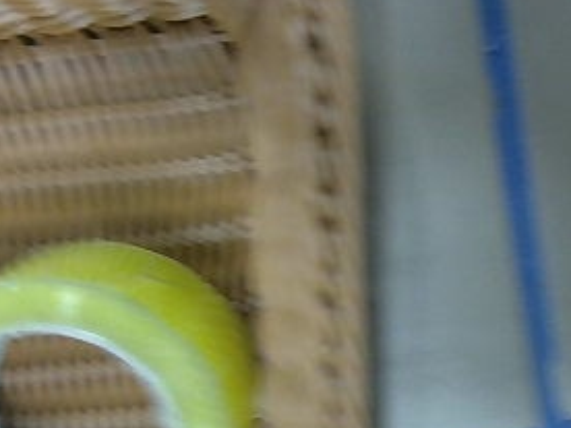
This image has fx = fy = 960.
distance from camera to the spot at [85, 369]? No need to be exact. about 35cm
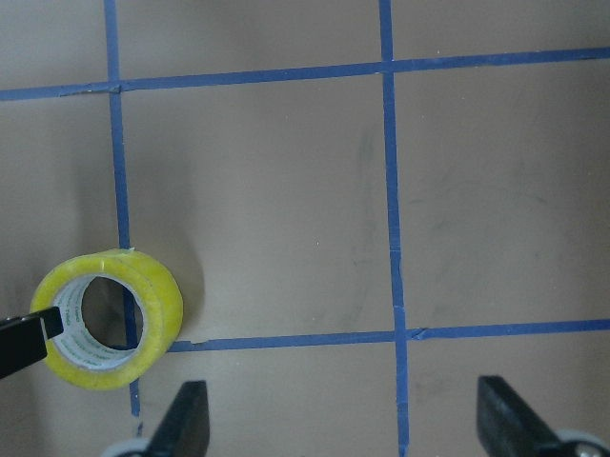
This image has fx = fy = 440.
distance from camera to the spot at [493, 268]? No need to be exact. about 39cm
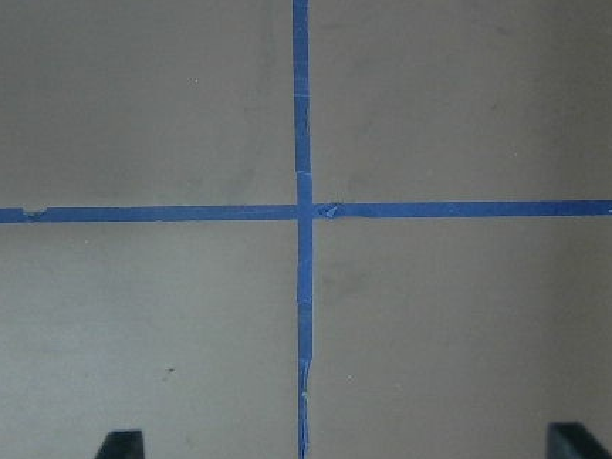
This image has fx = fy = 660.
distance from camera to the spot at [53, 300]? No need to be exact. about 45cm
